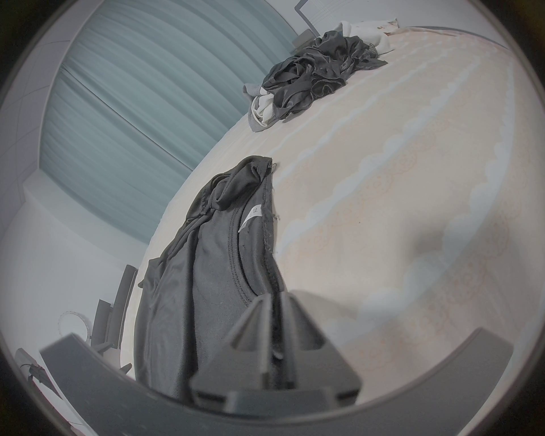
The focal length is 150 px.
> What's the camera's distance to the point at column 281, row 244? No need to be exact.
5 inches
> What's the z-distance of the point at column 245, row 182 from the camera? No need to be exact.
7 inches
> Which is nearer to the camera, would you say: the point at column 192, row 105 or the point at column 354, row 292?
The point at column 354, row 292
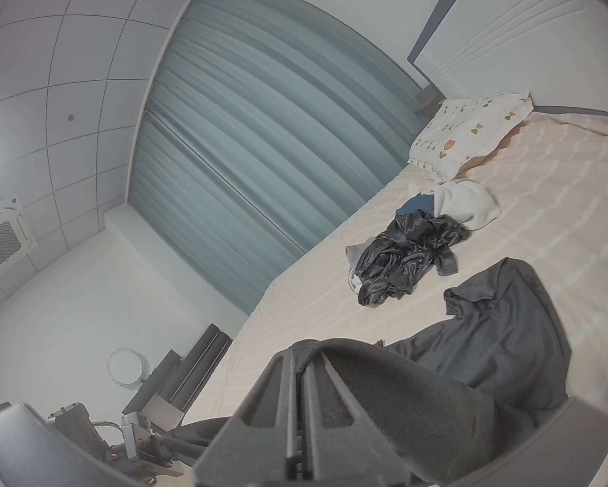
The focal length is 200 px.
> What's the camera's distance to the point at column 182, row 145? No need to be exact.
71 inches
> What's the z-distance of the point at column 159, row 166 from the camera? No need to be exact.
79 inches
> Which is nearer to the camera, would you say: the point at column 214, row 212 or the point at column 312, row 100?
The point at column 312, row 100
